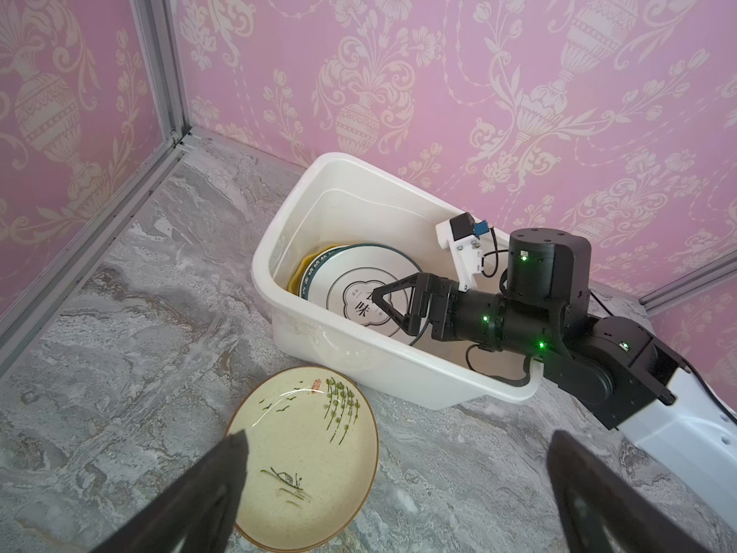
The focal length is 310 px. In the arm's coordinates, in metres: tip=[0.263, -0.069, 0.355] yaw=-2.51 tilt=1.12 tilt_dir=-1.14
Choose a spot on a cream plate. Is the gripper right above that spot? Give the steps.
Cream plate: at (303, 455)
Where the gripper would land: (280, 493)
Offset right in the image ≈ 0.020 m
Offset up in the image ≈ 0.036 m
Image right, in the arm's axes = (cos(yaw), sin(yaw)) = (cos(-2.51), sin(-2.51)) = (-0.807, -0.590)
Image up, in the arm's axes = (-sin(yaw), cos(yaw)) = (0.590, -0.807)
Move = offset right · image right + offset up · image up = 0.020 · (-0.807, -0.590) + 0.036 · (0.590, -0.807) = (0.005, -0.041) m
Goal = tip + move = (0.263, -0.069) + (0.005, -0.041) = (0.268, -0.110) m
Length of the move = √(0.005² + (-0.041)²) = 0.041 m
Lined up (within 0.02 m)? 0.041 ≥ 0.02, so no
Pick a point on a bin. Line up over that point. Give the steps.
Bin: at (274, 296)
Where the gripper would land: (280, 493)
Offset right in the image ≈ -0.048 m
Offset up in the image ≈ 0.134 m
Image right, in the arm's axes = (cos(yaw), sin(yaw)) = (cos(-2.51), sin(-2.51)) = (-0.807, -0.590)
Image up, in the arm's axes = (-sin(yaw), cos(yaw)) = (0.590, -0.807)
Move = offset right · image right + offset up · image up = -0.048 · (-0.807, -0.590) + 0.134 · (0.590, -0.807) = (0.118, -0.080) m
Goal = tip + move = (0.263, -0.069) + (0.118, -0.080) = (0.381, -0.149) m
Length of the move = √(0.118² + (-0.080)²) = 0.143 m
Lined up before moving (within 0.02 m)? 0.143 ≥ 0.02, so no
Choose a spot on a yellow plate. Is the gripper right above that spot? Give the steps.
Yellow plate: at (303, 266)
Where the gripper would land: (280, 493)
Offset right in the image ≈ -0.023 m, after correcting for the viewing angle (in raw pixels, the point is right of the landing spot)
Offset up in the image ≈ 0.260 m
Image right, in the arm's axes = (cos(yaw), sin(yaw)) = (cos(-2.51), sin(-2.51)) = (-0.807, -0.590)
Image up, in the arm's axes = (-sin(yaw), cos(yaw)) = (0.590, -0.807)
Move = offset right · image right + offset up · image up = -0.023 · (-0.807, -0.590) + 0.260 · (0.590, -0.807) = (0.172, -0.196) m
Goal = tip + move = (0.263, -0.069) + (0.172, -0.196) = (0.435, -0.265) m
Length of the move = √(0.172² + (-0.196)²) = 0.261 m
Lined up (within 0.02 m)? 0.261 ≥ 0.02, so no
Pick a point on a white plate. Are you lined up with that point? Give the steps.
White plate: at (341, 282)
Where the gripper would land: (280, 493)
Offset right in the image ≈ 0.036 m
Offset up in the image ≈ 0.249 m
Image right, in the arm's axes = (cos(yaw), sin(yaw)) = (cos(-2.51), sin(-2.51)) = (-0.807, -0.590)
Image up, in the arm's axes = (-sin(yaw), cos(yaw)) = (0.590, -0.807)
Move = offset right · image right + offset up · image up = 0.036 · (-0.807, -0.590) + 0.249 · (0.590, -0.807) = (0.118, -0.222) m
Goal = tip + move = (0.263, -0.069) + (0.118, -0.222) = (0.381, -0.291) m
Length of the move = √(0.118² + (-0.222)²) = 0.251 m
Lined up (within 0.02 m)? 0.251 ≥ 0.02, so no
